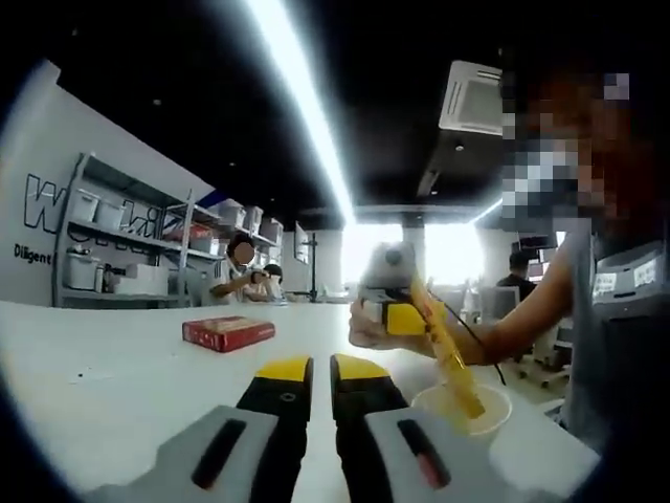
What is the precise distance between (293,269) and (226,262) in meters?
3.410

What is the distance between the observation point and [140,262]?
1.938 metres

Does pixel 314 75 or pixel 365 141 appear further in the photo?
pixel 365 141

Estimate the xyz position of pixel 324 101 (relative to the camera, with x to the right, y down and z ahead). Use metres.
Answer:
(-0.075, -1.691, 2.020)

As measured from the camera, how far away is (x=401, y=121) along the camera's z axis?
7.312 feet

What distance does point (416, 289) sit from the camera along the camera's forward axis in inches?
7.99

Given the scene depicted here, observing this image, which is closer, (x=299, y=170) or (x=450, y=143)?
(x=450, y=143)

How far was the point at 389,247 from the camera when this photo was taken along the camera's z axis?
0.292 meters

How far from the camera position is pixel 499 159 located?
2.447m

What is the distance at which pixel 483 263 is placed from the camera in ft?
13.829

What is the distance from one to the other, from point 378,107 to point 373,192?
7.393 feet

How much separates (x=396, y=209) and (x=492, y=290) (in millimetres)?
3374

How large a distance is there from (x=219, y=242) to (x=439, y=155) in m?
3.550

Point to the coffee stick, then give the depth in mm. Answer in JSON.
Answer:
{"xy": [448, 349], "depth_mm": 140}

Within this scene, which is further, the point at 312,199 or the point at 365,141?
the point at 312,199

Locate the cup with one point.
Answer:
(497,407)

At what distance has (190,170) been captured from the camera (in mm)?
2949

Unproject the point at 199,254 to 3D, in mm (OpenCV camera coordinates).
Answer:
(-1680, -9, 2483)

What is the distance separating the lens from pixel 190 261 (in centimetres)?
269.8
